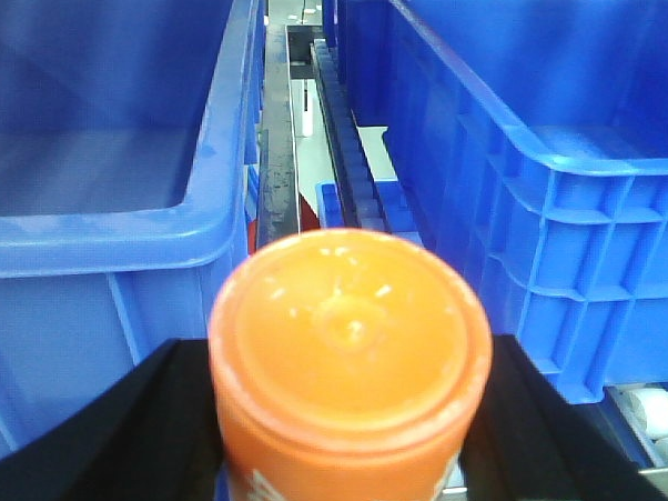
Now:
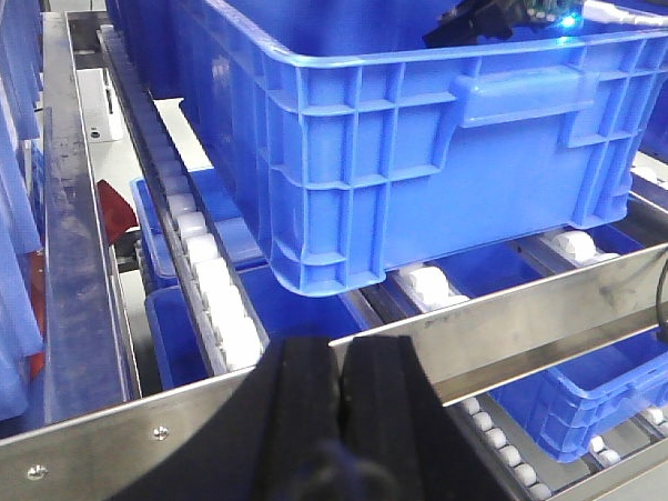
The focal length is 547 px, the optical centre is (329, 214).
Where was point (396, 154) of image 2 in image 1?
[650, 271]
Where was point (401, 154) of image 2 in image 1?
[655, 269]
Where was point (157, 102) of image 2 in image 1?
[359, 128]
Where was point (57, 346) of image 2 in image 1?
hidden
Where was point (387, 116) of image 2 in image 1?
[649, 228]
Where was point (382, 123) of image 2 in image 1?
[638, 234]
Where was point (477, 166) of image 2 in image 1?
out of view
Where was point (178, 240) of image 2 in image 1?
hidden
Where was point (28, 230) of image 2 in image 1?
hidden
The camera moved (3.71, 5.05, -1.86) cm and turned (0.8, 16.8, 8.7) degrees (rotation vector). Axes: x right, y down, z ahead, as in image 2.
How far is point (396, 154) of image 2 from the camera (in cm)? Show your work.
Match in image 1: (650, 271)
Lens distortion: small
With the camera's turn undone = (650, 271) rotated by (-0.8, -16.8, -8.7) degrees = (467, 239)
Parallax in y = 239 - 154 = 85 px
Pixels from centre = 239 - 214 = 25 px
Depth = (focal length · move down - pixels from centre · move ahead) / parallax = (547 · 5.05 - 25 · (-1.86)) / 85 = (2762.35 - (-46.5)) / 85 = 2808.85 / 85 = 33.0 cm
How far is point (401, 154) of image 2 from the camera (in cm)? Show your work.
Match in image 1: (655, 269)
Lens distortion: small
With the camera's turn undone = (655, 269) rotated by (-0.8, -16.8, -8.7) degrees = (470, 237)
Parallax in y = 237 - 154 = 83 px
Pixels from centre = 237 - 214 = 23 px
Depth = (focal length · move down - pixels from centre · move ahead) / parallax = (547 · 5.05 - 23 · (-1.86)) / 83 = (2762.35 - (-42.78)) / 83 = 2805.13 / 83 = 33.8 cm
